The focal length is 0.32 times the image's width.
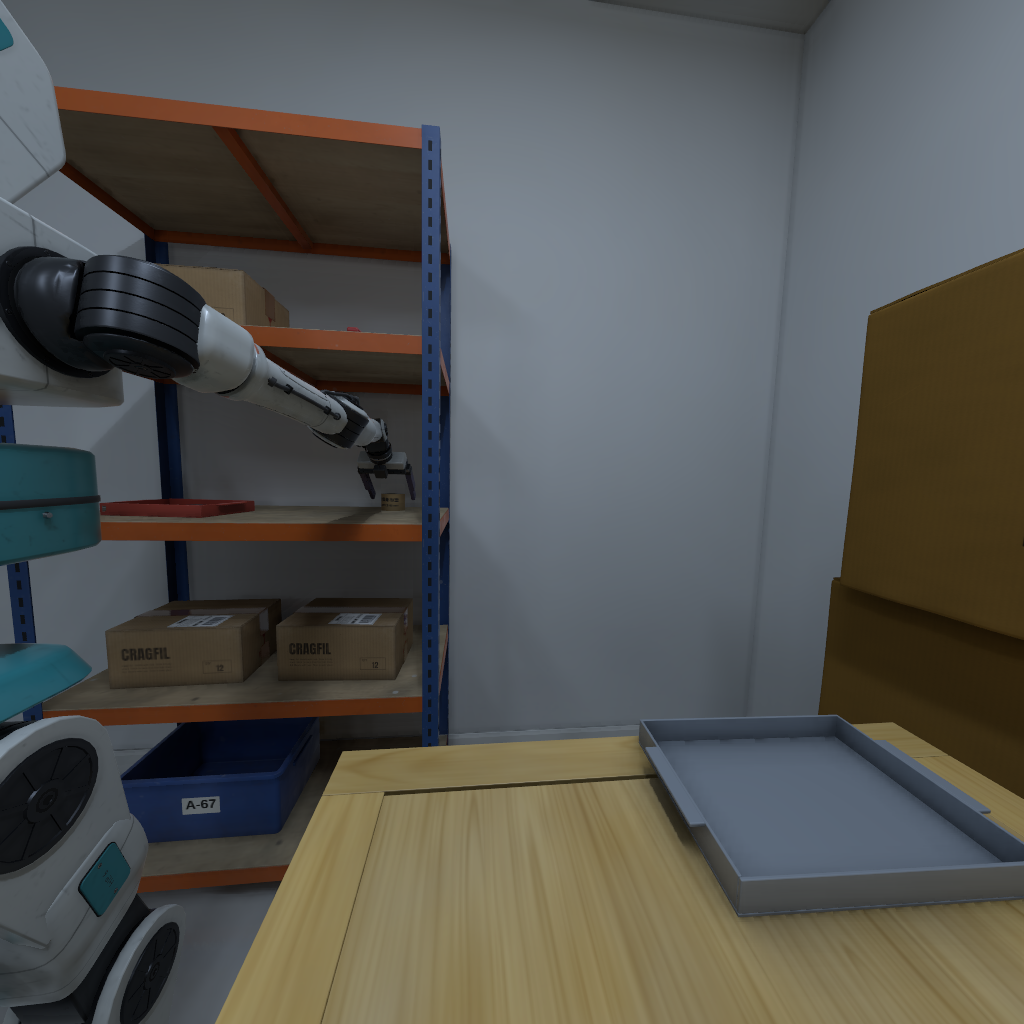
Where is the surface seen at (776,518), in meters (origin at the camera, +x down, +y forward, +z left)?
(0.024, 1.400, -0.981)

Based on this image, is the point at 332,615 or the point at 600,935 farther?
the point at 332,615

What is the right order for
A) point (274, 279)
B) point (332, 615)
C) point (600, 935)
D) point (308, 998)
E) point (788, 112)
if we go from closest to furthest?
point (308, 998) < point (600, 935) < point (332, 615) < point (274, 279) < point (788, 112)

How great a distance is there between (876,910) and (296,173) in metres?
1.52

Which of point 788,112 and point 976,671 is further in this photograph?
point 788,112

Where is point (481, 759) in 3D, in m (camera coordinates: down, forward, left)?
(0.275, 0.419, 0.034)

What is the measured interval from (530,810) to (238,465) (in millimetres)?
1355

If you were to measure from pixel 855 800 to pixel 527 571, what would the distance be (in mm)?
1054

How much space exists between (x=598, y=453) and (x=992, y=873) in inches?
46.87

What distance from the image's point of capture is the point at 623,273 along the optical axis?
4.323 ft

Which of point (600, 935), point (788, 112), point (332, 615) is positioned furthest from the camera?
point (788, 112)

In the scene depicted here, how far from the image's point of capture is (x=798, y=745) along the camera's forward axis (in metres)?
0.45

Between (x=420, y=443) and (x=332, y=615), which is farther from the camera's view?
(x=420, y=443)

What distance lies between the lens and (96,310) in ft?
1.12

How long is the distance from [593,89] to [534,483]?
1314mm

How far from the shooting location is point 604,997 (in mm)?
229

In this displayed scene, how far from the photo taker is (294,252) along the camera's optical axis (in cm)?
120.5

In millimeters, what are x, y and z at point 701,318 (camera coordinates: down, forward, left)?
(-697, 1362, -683)

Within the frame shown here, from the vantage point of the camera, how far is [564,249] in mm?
1289

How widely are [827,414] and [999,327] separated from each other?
88.2 cm

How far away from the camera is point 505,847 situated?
32.1cm

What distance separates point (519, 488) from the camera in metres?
1.35

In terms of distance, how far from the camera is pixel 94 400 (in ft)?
1.39
